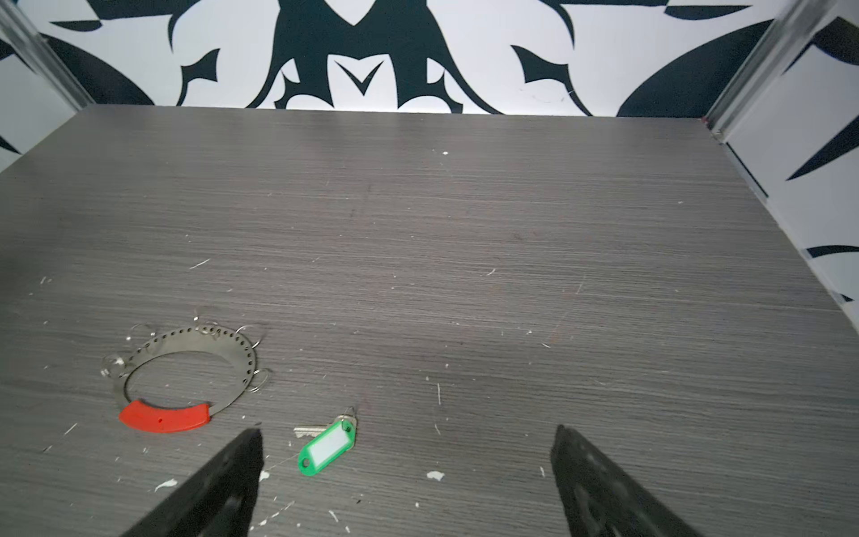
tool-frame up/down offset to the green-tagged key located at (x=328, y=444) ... down by 14.0 centimeters
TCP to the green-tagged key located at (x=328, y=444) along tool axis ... 9.8 centimeters
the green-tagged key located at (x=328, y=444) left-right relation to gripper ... left
